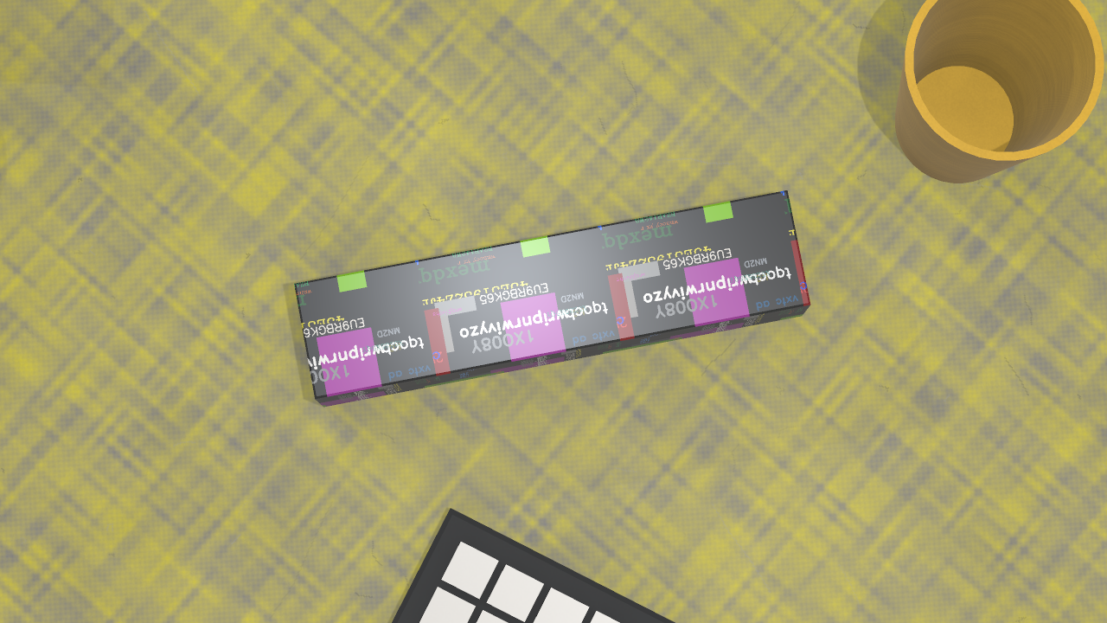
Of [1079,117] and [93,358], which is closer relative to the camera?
[1079,117]

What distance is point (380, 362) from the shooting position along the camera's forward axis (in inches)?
39.33

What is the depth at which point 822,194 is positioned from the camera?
104.5 cm

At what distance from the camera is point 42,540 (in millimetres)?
1031

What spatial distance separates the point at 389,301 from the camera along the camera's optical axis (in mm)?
1001

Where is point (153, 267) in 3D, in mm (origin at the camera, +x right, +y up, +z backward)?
(-154, 17, -1043)

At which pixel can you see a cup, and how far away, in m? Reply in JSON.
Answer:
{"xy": [995, 83], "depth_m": 1.046}

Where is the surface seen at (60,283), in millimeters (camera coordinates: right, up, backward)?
(-190, 11, -1042)

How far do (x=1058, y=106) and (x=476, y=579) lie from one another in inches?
10.87

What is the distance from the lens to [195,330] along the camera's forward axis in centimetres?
104.0

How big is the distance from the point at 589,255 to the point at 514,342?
0.043 meters

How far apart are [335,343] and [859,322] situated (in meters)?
0.202

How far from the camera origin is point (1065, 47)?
965 millimetres

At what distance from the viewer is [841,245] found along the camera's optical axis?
3.421 feet

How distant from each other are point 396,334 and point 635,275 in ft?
0.299

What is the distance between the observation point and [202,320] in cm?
104.0
